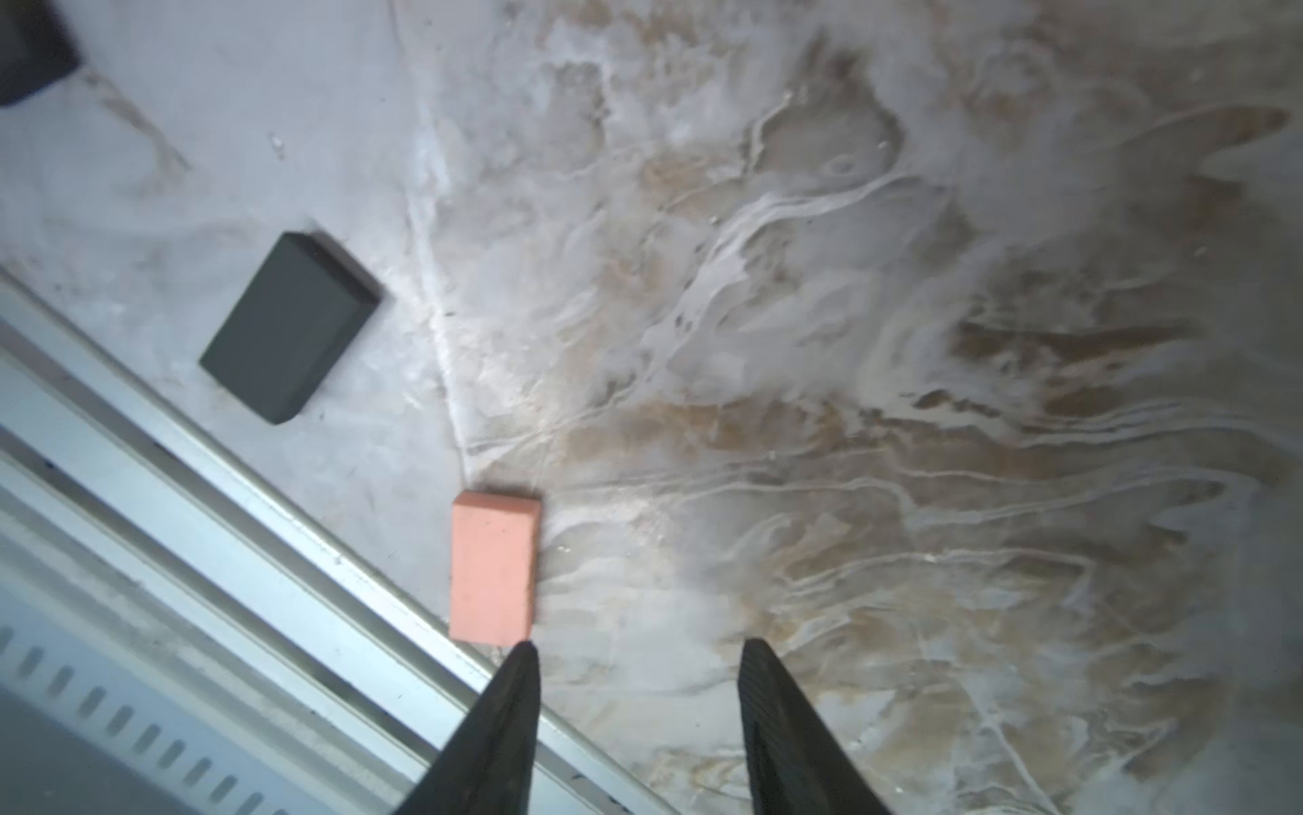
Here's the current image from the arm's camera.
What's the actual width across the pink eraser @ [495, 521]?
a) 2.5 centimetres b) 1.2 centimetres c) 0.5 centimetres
a)

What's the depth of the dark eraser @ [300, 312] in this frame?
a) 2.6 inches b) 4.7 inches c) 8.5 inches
b)

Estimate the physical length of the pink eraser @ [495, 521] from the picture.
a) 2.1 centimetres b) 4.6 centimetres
b)

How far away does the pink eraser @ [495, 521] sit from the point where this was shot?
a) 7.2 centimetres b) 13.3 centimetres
b)

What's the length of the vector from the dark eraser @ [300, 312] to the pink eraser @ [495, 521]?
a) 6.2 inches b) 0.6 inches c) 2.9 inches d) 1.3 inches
c)

